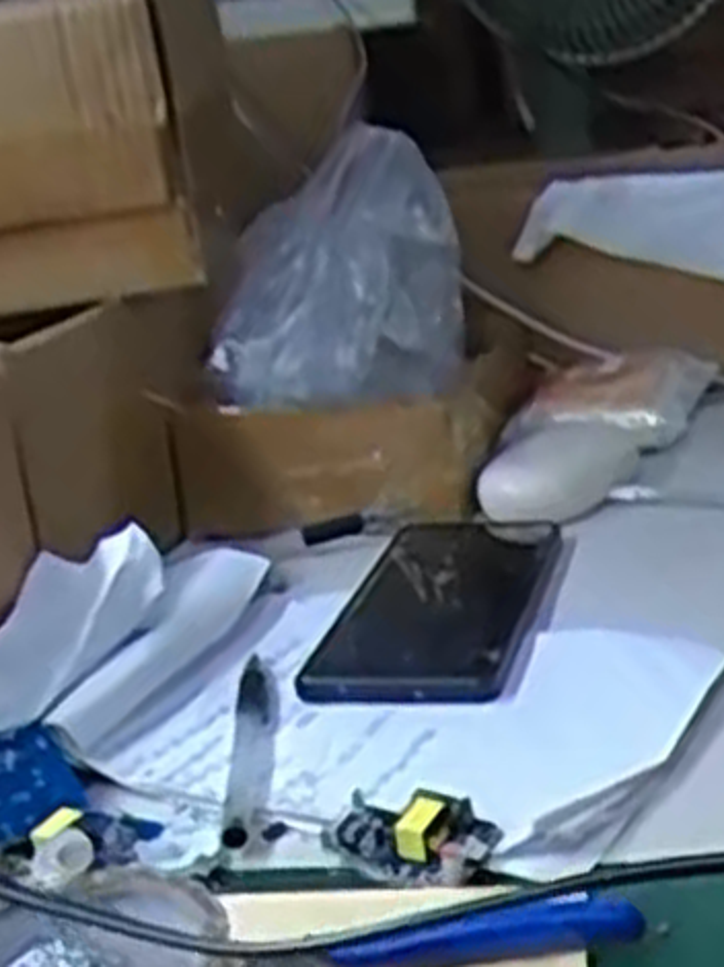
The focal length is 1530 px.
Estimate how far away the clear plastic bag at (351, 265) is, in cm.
77.9
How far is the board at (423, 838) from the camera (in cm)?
46.6
